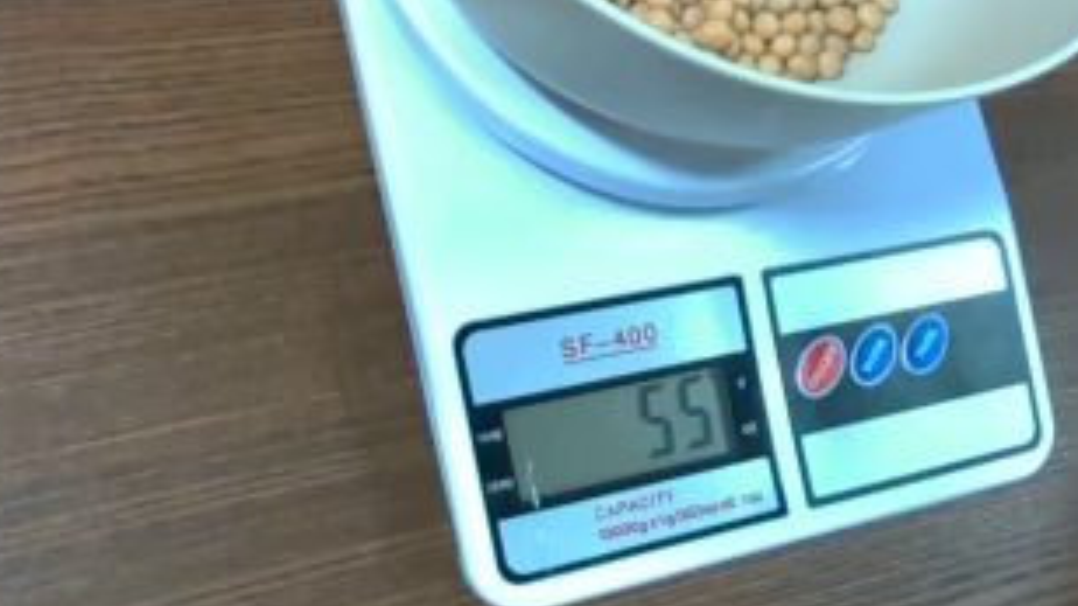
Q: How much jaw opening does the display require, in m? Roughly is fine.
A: 0.02 m
